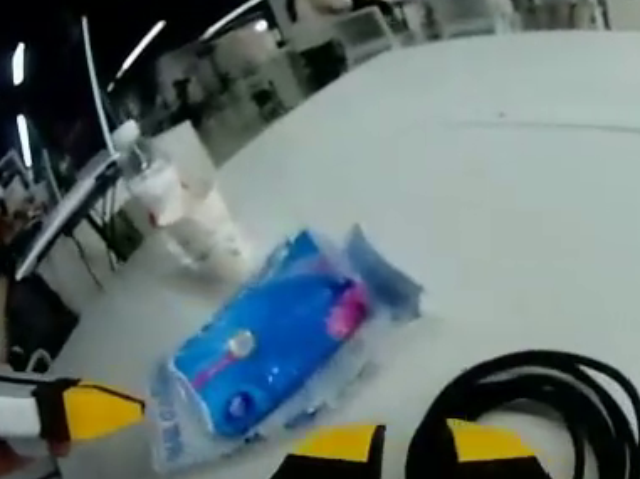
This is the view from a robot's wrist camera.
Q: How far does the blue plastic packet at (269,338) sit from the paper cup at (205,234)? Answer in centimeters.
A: 13 centimeters
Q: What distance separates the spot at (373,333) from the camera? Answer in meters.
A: 0.20 meters
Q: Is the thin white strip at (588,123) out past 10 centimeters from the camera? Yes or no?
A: yes
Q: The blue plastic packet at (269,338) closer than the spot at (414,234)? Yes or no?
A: yes
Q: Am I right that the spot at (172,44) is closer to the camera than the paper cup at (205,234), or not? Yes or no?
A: no
